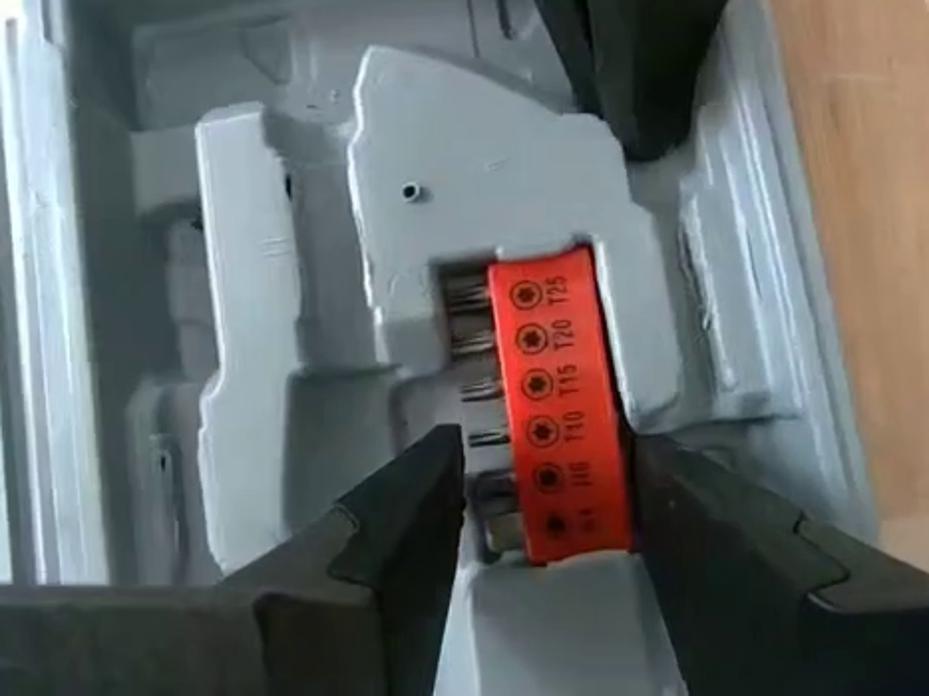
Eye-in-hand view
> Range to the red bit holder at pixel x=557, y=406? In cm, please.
10.2
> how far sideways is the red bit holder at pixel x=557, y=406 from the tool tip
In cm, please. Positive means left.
-0.1
